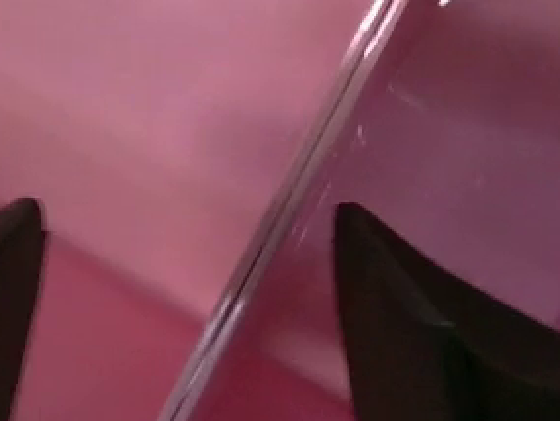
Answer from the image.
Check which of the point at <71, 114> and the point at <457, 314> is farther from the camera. point at <71, 114>
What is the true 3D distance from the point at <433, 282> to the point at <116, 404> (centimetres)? 11.1
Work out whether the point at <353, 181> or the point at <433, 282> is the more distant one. point at <353, 181>
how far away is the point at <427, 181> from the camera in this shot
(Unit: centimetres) 20.1
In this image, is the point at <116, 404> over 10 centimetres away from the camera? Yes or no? Yes
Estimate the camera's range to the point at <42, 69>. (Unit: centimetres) 21.7
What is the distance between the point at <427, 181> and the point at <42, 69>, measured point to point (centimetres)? 11.3
